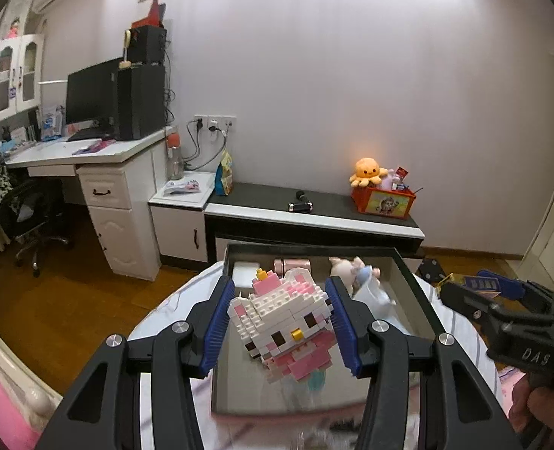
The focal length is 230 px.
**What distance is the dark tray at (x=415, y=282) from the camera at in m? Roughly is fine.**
Close to 0.30 meters.

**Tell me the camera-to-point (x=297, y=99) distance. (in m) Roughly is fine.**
Approximately 1.12 meters.

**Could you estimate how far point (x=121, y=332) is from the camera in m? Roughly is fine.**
It's about 0.86 meters away.

